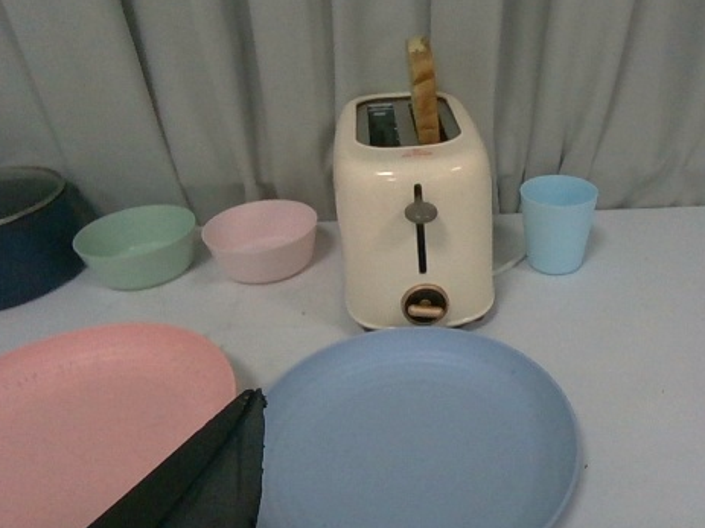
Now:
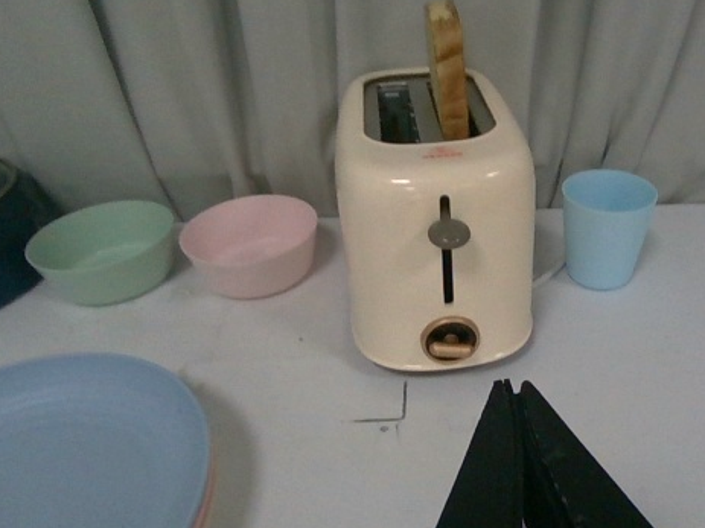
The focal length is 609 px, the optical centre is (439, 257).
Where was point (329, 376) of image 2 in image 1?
[327, 339]
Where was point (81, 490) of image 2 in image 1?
[129, 419]
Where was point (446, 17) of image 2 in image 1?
[421, 49]
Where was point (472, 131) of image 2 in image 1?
[442, 138]
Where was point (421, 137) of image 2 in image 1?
[401, 143]
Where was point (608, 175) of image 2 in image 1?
[559, 179]
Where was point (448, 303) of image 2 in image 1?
[422, 273]
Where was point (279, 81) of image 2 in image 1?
[286, 103]
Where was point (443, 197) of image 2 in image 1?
[417, 185]
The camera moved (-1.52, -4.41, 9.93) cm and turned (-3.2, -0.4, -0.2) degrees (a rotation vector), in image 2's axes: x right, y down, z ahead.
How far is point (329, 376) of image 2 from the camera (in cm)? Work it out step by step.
Same point in image 1: (327, 339)
Lens distortion: small
With the camera's turn undone = (327, 339) rotated by (3.2, 0.4, 0.2) degrees = (332, 304)
Disparity in y = 304 - 376 = -72 px
Pixels from centre = 304 - 257 = 47 px
Depth = (focal length * move down - pixels from centre * move ahead) / disparity = (609 * (-4.41) - 47 * 9.93) / (-72) = (-2685.69 - 466.71) / (-72) = -3152.4 / (-72) = 43.8 cm
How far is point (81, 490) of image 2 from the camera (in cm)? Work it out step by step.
Same point in image 1: (129, 419)
Lens distortion: small
With the camera's turn undone = (129, 419) rotated by (3.2, 0.4, 0.2) degrees = (138, 382)
Disparity in y = 382 - 490 = -108 px
Pixels from centre = 382 - 257 = 125 px
Depth = (focal length * move down - pixels from centre * move ahead) / disparity = (609 * (-4.41) - 125 * 9.93) / (-108) = (-2685.69 - 1241.25) / (-108) = -3926.94 / (-108) = 36.4 cm
